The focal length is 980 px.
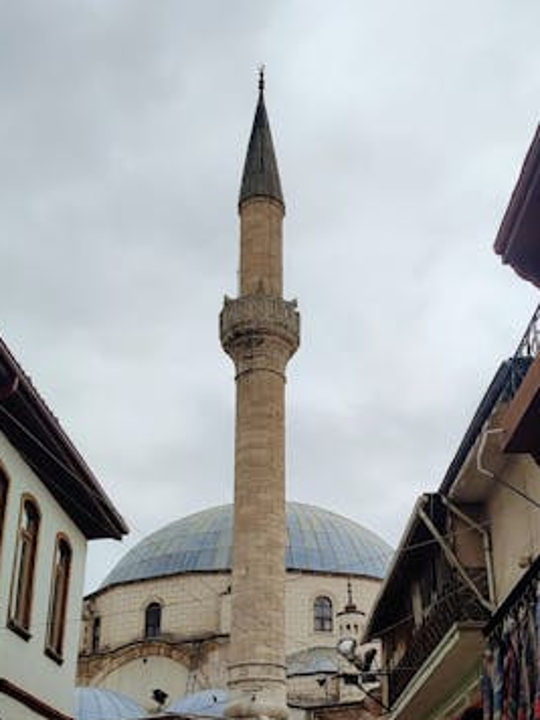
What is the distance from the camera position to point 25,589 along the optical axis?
1296 cm

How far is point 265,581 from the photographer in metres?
26.9

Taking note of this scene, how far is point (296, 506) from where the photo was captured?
49634mm

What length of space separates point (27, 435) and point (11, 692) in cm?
322

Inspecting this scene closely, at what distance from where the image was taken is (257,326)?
29.1 m

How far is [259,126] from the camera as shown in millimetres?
33689

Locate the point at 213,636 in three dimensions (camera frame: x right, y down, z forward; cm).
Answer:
(-236, 1133, 3930)

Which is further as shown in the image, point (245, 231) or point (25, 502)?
point (245, 231)

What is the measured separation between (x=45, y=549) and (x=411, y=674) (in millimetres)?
6111

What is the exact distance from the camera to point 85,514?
1527 cm

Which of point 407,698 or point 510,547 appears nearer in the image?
point 510,547

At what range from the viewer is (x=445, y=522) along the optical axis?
41.3 feet

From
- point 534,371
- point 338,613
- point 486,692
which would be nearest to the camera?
point 486,692

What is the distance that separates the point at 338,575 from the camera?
4405 centimetres

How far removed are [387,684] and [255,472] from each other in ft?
32.5

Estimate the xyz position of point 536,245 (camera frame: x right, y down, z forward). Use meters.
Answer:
(2.91, -1.24, 10.69)

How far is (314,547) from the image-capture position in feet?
149

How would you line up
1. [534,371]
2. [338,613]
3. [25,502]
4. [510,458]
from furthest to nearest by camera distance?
[338,613], [25,502], [510,458], [534,371]

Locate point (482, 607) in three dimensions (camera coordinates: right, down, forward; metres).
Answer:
(2.49, 2.91, 11.10)

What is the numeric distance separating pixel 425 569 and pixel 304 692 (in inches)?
943

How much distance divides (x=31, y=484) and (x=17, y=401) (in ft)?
5.57

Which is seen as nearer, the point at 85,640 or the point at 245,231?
the point at 245,231

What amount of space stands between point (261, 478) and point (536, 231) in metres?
17.9
